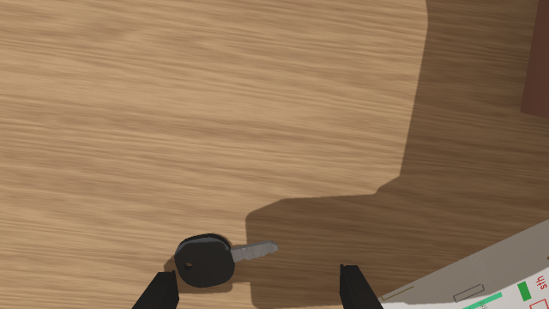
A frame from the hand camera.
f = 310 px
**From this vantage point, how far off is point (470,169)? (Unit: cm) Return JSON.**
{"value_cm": 13.1}

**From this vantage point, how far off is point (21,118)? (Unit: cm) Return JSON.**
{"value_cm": 11.9}

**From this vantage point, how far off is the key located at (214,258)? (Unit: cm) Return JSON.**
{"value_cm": 13.7}

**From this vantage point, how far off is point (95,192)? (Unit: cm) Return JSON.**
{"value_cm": 12.9}

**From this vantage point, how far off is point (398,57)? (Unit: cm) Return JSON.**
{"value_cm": 11.7}

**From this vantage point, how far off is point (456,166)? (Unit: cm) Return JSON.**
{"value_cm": 13.1}

